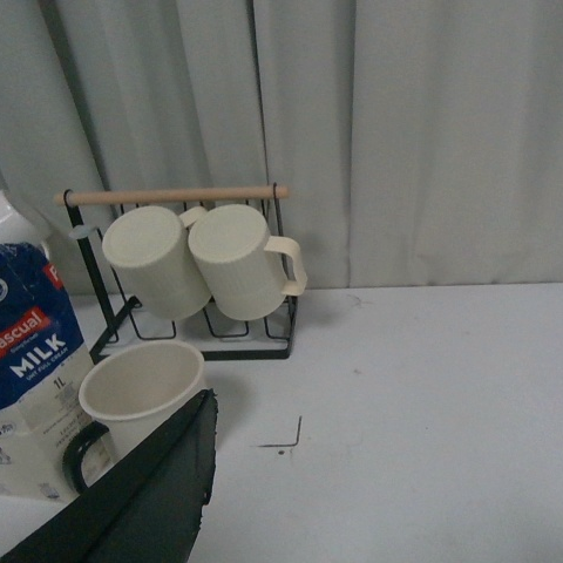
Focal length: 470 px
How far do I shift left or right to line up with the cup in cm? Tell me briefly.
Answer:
Should be 19.8 cm to the left.
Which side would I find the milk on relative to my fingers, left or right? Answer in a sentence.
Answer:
That's left.
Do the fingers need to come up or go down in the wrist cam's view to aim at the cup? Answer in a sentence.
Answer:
Move the hand down.
